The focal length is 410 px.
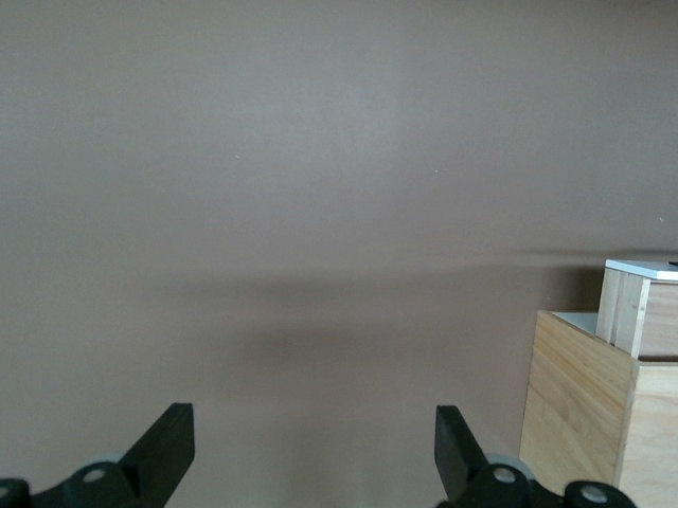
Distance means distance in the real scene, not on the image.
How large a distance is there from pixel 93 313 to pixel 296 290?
0.952ft

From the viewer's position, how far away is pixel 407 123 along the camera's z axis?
1.849ft

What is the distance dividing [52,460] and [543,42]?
935mm

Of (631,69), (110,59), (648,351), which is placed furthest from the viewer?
(631,69)

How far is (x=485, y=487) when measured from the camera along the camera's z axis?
100mm

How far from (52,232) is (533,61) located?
70.1 centimetres

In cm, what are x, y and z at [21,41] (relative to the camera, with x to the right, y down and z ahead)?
(-40.4, -27.3, 51.5)

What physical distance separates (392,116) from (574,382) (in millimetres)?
425

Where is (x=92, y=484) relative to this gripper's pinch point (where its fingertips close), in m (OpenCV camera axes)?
(-0.051, -0.007, -0.064)

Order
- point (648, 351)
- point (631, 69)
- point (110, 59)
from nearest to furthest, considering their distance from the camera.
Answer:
point (648, 351) → point (110, 59) → point (631, 69)

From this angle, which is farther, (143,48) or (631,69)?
(631,69)

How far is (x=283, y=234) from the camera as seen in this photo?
580 mm

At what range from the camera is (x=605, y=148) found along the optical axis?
0.588 meters

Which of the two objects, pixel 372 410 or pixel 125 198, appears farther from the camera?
pixel 372 410

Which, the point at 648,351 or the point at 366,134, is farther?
the point at 366,134

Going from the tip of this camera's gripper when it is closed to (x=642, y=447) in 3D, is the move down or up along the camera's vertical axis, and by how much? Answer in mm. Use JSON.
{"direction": "down", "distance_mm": 140}

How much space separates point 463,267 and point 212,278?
0.365 meters

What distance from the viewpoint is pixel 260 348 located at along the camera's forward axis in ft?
1.992

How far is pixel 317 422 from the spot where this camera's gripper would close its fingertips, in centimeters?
50.8

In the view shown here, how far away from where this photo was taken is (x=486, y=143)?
22.66 inches

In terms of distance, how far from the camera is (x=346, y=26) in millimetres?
537

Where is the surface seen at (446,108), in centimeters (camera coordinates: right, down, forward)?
(14.4, -20.7, 56.4)

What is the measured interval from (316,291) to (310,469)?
0.958 feet

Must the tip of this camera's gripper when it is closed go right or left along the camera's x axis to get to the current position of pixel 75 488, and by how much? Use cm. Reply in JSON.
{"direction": "left", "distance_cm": 5.4}

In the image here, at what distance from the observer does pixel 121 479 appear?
10.3cm

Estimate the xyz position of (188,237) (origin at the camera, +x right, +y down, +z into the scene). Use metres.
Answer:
(-0.215, -0.029, 0.571)

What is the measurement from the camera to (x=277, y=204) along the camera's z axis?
1.876 ft
